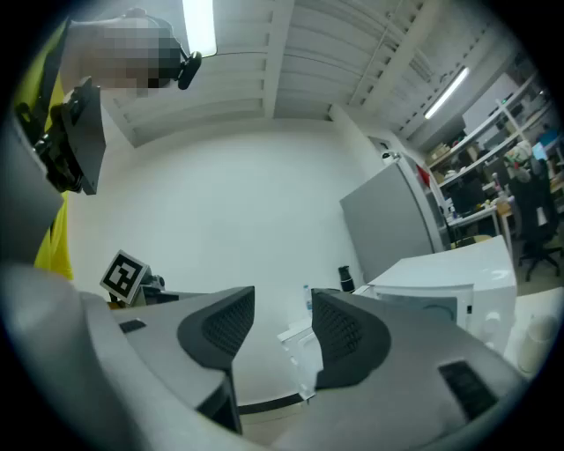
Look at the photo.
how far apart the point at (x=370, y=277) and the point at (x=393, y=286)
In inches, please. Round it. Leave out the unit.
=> 22
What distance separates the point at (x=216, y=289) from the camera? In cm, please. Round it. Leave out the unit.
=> 75
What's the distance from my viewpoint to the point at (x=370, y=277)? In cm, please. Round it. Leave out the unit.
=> 79
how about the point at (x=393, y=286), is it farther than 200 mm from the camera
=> yes
